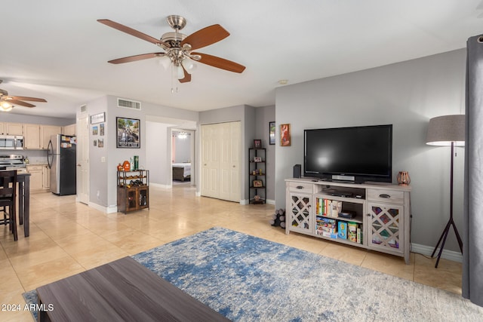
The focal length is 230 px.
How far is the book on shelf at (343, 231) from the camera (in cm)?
318.2
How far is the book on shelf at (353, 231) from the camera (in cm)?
310.0
